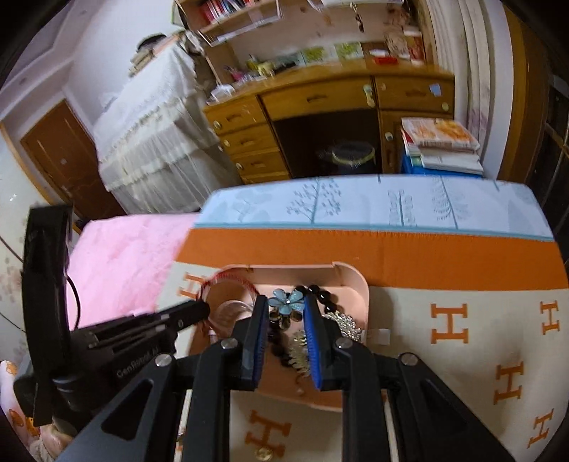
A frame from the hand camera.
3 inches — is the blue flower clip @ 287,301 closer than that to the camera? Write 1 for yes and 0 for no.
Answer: 0
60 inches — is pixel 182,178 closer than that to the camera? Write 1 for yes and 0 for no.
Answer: 1
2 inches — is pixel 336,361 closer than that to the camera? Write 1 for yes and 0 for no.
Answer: 0
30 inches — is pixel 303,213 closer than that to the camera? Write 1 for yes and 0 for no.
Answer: 1
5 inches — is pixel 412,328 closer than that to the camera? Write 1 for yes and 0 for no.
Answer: 0
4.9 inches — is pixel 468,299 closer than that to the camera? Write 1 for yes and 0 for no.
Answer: 0
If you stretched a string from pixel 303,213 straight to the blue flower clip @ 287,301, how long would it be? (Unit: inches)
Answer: 8.6
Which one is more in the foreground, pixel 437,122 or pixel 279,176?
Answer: pixel 437,122
